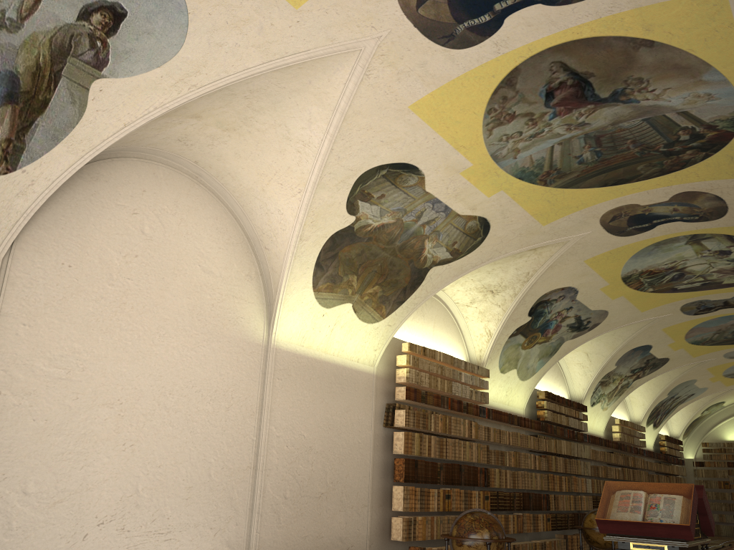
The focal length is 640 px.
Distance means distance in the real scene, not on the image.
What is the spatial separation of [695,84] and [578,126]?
6.05 ft

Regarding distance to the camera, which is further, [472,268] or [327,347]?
[472,268]

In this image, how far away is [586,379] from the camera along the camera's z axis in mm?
22955

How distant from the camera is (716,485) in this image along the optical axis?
34364 millimetres

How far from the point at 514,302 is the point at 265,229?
7666mm

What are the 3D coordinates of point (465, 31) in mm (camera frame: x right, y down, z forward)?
(1287, -3344, 8299)

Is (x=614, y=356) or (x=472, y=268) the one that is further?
(x=614, y=356)

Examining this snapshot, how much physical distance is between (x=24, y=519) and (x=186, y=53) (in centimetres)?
597

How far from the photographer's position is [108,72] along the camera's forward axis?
757 centimetres

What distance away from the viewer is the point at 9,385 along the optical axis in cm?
773

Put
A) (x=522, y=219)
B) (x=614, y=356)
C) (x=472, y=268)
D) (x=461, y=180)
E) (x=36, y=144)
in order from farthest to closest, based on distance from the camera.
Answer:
1. (x=614, y=356)
2. (x=472, y=268)
3. (x=522, y=219)
4. (x=461, y=180)
5. (x=36, y=144)

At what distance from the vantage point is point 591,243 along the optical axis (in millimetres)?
14700

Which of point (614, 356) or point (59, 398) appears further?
point (614, 356)

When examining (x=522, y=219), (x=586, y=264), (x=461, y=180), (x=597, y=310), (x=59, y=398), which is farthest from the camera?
(x=597, y=310)

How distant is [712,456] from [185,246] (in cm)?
3444

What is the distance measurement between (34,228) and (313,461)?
246 inches

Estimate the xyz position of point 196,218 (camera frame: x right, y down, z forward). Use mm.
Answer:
(-2810, -1134, 10444)

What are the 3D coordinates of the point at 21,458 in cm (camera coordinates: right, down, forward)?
(-420, 208, 773)

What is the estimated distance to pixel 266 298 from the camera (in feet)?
37.7

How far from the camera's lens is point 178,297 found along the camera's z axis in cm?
994

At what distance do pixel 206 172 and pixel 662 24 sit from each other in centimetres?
700

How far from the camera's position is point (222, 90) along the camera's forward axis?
850 centimetres

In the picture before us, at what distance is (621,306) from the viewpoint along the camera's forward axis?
61.5 ft
